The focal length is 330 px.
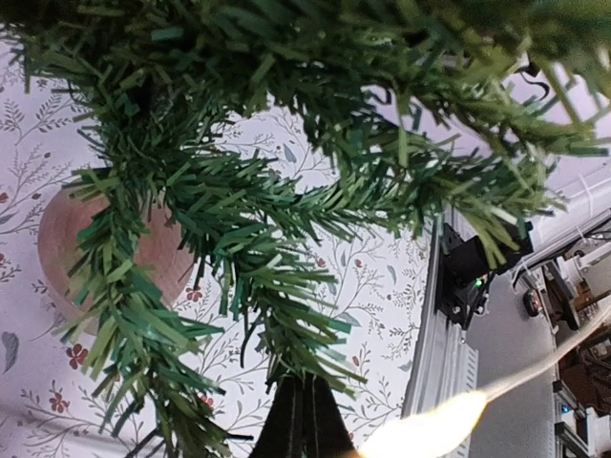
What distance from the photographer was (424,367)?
34.5cm

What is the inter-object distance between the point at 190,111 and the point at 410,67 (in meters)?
0.09

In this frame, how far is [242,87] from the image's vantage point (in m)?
0.07

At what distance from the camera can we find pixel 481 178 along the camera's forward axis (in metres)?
0.07

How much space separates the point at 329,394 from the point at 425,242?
454mm

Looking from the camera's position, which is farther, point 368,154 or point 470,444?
point 470,444

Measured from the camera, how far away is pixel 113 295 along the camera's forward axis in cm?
7.3

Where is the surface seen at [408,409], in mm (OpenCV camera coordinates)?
(113, 199, 298)

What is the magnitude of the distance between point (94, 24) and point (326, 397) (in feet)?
0.38

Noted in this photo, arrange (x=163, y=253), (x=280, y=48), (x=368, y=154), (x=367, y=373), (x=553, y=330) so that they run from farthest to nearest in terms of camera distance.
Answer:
(x=553, y=330), (x=367, y=373), (x=163, y=253), (x=368, y=154), (x=280, y=48)

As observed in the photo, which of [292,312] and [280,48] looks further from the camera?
[292,312]

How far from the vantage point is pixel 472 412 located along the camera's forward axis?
0.35m

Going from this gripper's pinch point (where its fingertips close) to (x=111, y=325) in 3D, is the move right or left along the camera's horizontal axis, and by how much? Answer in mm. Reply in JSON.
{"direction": "left", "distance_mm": 50}

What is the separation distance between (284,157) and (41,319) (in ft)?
1.05

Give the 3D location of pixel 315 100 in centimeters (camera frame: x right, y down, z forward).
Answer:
(0.3, -2.9, 7.3)

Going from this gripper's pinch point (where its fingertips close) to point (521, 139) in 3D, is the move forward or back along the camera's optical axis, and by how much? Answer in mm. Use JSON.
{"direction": "back", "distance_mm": 33}

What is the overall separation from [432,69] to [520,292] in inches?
31.82

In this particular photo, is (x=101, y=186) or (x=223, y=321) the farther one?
(x=223, y=321)

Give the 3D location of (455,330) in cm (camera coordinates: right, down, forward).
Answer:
(22.1, 15.3, 41.7)

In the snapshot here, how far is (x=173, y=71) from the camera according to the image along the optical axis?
0.232 feet

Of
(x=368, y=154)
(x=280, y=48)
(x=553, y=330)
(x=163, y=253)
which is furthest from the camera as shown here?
(x=553, y=330)

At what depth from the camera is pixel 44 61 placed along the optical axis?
0.215ft

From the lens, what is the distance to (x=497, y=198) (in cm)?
7.4

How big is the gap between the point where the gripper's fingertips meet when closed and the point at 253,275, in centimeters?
4.0

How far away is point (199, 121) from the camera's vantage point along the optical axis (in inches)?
4.80

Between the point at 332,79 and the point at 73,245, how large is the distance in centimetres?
17.7

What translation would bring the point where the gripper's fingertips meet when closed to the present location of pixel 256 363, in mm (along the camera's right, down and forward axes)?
(-37, 59, 150)
